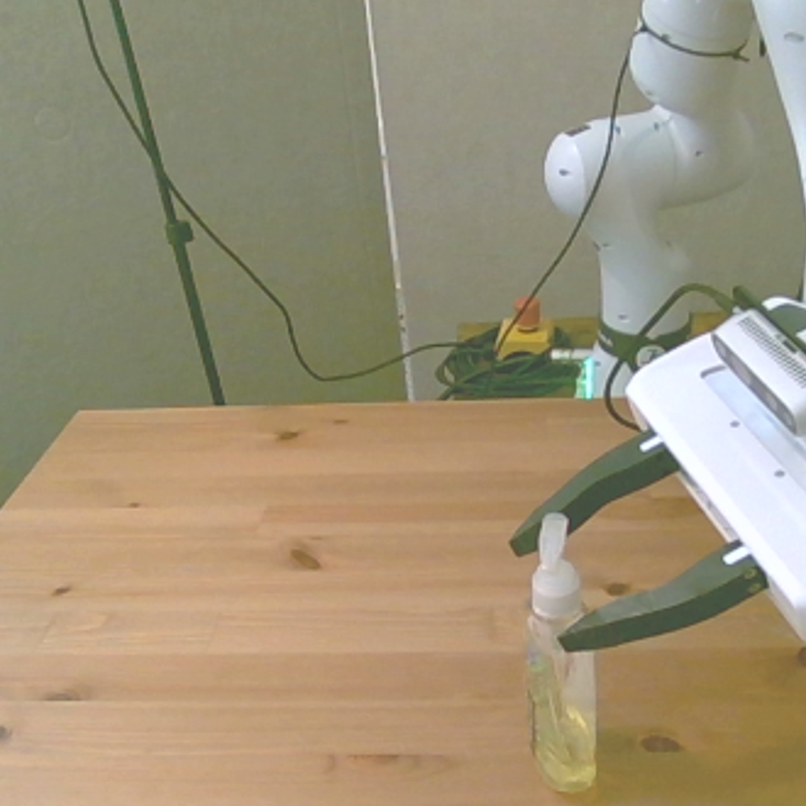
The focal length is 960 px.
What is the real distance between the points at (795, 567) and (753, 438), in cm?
8.7
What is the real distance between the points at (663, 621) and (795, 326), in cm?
17.8
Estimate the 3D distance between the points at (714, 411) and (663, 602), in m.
0.12
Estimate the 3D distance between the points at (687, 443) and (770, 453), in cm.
4.6
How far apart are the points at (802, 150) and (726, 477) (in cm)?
29.8
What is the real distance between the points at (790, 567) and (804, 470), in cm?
6.1
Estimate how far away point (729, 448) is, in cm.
50.0
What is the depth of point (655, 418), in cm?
53.7
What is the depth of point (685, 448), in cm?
51.2
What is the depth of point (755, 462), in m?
0.49
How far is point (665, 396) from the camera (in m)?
0.54
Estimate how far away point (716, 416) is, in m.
0.52
